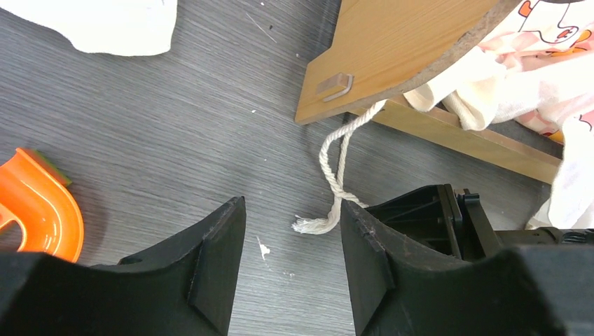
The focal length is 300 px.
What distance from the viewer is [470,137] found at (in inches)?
10.10

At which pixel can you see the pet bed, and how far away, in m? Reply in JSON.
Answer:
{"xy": [399, 42], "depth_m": 0.170}

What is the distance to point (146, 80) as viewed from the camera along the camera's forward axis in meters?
0.241

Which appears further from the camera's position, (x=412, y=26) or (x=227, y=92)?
(x=227, y=92)

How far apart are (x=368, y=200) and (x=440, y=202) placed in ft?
0.379

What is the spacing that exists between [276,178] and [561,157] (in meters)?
0.321

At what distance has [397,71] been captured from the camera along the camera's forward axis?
0.540 ft

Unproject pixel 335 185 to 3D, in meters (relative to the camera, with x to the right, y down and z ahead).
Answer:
(0.037, 0.015, 0.297)

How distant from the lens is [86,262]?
22.4cm

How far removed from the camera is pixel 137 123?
238 millimetres

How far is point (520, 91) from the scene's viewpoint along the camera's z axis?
0.750 ft

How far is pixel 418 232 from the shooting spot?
217 millimetres

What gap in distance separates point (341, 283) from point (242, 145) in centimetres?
17.4

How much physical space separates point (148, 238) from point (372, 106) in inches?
7.86

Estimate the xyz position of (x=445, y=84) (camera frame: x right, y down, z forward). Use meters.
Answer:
(0.100, -0.057, 0.202)

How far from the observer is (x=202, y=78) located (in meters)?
0.258

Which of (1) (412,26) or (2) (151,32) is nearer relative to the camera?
(1) (412,26)

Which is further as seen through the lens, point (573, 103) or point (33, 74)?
point (573, 103)
